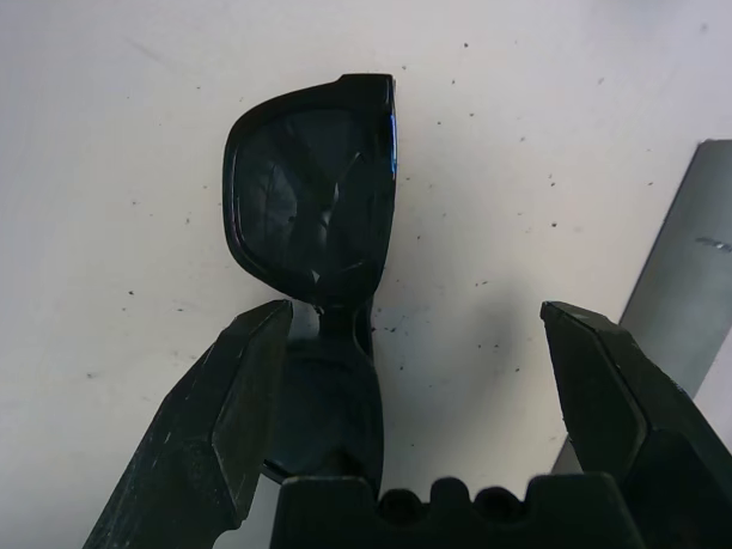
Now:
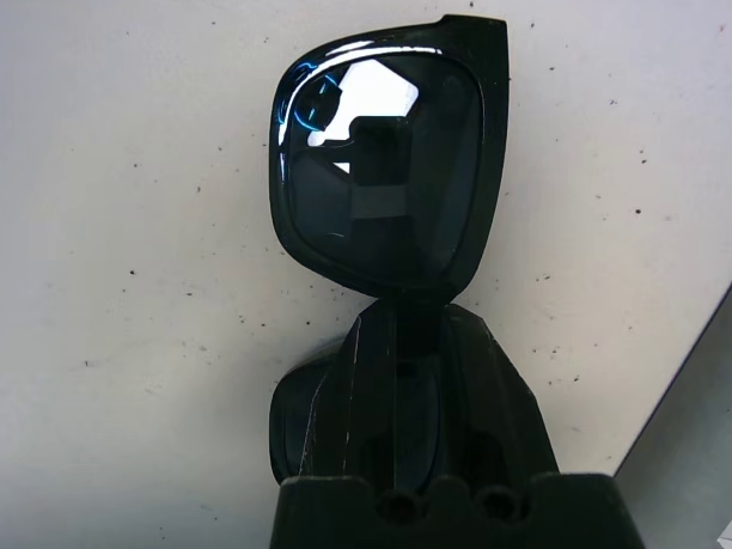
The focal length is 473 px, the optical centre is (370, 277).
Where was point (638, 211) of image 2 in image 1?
[554, 224]
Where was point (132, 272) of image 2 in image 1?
[130, 292]
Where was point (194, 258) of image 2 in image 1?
[184, 279]
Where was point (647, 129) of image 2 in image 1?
[553, 159]
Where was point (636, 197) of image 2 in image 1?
[554, 214]
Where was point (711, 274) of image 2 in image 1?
[620, 275]
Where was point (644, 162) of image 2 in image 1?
[552, 185]
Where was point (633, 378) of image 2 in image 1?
hidden
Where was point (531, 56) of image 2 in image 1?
[454, 105]
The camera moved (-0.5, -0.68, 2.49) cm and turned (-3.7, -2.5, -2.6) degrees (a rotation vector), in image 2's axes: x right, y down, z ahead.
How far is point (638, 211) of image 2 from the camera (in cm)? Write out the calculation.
Match in image 1: (554, 224)
Lens distortion: small
Corrected for the turn = (554, 224) rotated by (3.7, 2.5, 2.6) degrees = (583, 201)
Parallax in x = 583 - 638 = -55 px
Pixels from centre = 583 - 370 = 213 px
Depth = (focal length * move right - pixels from centre * move ahead) / parallax = (473 * (-0.5) - 213 * 2.49) / (-55) = (-236.5 - 530.37) / (-55) = -766.87 / (-55) = 13.9 cm
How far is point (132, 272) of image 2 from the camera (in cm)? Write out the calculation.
Match in image 1: (130, 292)
Lens distortion: small
Corrected for the turn = (130, 292) rotated by (3.7, 2.5, 2.6) degrees = (155, 251)
Parallax in x = 155 - 132 = 23 px
Pixels from centre = 155 - 370 = -215 px
Depth = (focal length * move right - pixels from centre * move ahead) / parallax = (473 * (-0.5) - (-215) * 2.49) / 23 = (-236.5 - (-535.35)) / 23 = 298.85 / 23 = 13.0 cm
